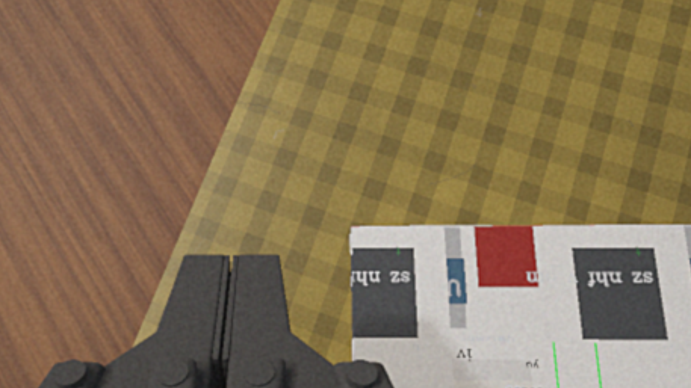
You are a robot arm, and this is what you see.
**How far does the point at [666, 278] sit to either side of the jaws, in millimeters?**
Roughly 112 mm to the right.

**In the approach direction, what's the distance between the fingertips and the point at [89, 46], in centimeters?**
About 11.3 cm along the axis.

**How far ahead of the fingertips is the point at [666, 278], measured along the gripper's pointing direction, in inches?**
Something like 1.2 in.

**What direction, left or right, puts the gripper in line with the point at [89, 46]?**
Left.

